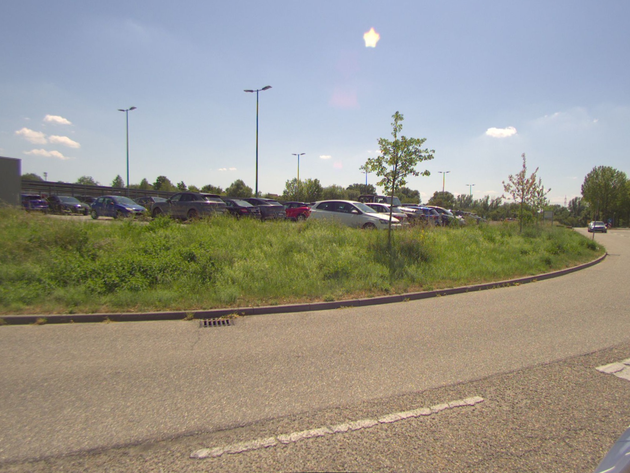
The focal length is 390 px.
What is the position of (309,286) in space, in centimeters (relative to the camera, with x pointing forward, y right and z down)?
(754, -11, 92)

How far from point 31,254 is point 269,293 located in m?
4.70

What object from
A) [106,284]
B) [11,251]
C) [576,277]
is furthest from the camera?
[576,277]

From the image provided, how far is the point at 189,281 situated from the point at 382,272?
4.10 meters

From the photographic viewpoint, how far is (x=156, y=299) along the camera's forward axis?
661 centimetres

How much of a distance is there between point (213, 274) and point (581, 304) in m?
7.19

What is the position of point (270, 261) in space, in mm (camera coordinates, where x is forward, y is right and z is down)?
(8799, -994, 545)

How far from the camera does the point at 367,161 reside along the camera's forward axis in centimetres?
1069

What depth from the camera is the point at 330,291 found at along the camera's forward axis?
7493mm

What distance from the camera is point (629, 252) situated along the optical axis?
60.6ft

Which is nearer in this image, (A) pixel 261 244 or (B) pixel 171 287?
(B) pixel 171 287

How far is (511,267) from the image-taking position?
10566mm

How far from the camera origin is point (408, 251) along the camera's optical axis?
10626mm

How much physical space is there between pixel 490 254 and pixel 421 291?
15.9 ft

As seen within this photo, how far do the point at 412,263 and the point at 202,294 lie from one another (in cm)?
526

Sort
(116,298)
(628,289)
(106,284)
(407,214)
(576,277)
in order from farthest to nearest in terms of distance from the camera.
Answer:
(407,214) > (576,277) > (628,289) > (106,284) > (116,298)

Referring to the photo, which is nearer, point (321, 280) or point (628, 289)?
point (321, 280)

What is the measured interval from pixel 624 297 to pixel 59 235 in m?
11.8

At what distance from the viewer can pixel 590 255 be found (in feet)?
48.9

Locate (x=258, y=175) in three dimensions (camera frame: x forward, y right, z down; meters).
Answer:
(31.51, -4.53, -4.67)

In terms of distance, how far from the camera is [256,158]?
1229 inches

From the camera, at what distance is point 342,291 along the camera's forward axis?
759 cm

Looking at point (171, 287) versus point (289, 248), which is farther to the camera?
point (289, 248)
